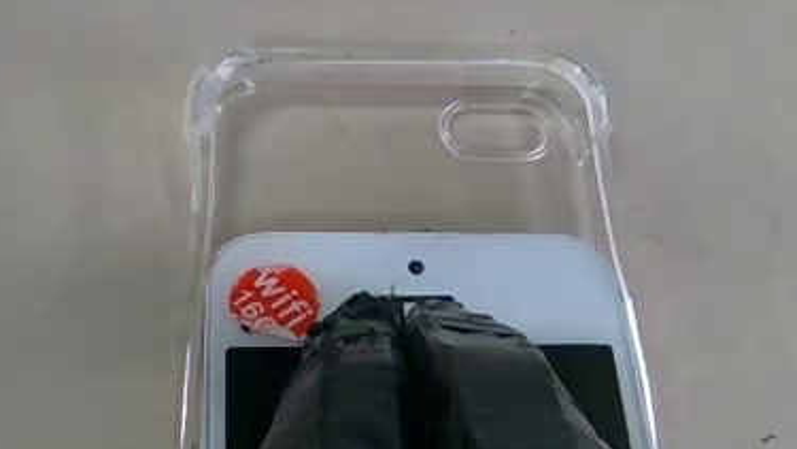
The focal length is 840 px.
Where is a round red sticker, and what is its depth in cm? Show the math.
Position in the image: (273, 298)
Edge pixels: (233, 289), (318, 309)
Size in the image = √((318 − 233)² + (309 − 289)²) = 87 px
Physical size ≈ 1.1 cm
Depth = focal length × physical size ÷ size in the image = 840 × 1.1 ÷ 87 = 10.6 cm
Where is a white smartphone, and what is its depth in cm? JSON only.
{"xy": [551, 288], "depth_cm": 10.8}
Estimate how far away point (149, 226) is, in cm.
11.6
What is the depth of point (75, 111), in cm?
12.0
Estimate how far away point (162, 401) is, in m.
0.109
